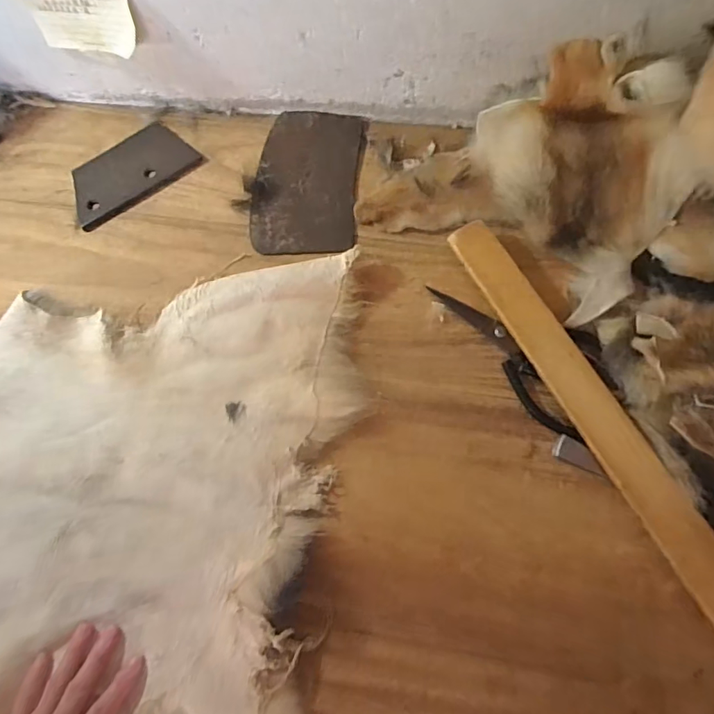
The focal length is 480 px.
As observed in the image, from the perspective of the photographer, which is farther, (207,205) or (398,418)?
(207,205)

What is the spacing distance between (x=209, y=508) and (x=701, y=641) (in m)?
0.444

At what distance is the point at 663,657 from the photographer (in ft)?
1.440

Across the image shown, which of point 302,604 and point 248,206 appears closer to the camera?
point 302,604

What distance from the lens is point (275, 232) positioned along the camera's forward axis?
0.577 meters

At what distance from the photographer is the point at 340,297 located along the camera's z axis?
0.535 metres

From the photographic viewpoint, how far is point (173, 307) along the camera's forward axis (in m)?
0.546

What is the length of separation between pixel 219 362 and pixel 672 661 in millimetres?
493

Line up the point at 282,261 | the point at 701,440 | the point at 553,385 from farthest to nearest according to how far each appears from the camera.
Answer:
1. the point at 282,261
2. the point at 553,385
3. the point at 701,440

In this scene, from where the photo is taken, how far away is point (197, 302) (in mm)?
542

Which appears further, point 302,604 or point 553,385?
point 553,385

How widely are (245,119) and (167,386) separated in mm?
391

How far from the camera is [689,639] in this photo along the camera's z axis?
0.443 meters

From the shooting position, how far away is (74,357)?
0.526m

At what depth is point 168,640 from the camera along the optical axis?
43.6 cm

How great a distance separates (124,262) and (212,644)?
1.426ft

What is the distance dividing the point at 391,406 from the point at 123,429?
0.285 metres

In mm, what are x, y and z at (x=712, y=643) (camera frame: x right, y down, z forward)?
(297, 239, 441)

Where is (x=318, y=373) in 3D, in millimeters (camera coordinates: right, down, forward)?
(-42, 17, 515)

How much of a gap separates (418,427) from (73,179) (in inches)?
21.78

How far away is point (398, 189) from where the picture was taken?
58.5 centimetres

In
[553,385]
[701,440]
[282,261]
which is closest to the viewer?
[701,440]

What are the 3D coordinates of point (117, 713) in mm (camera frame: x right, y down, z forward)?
(-206, 304, 413)
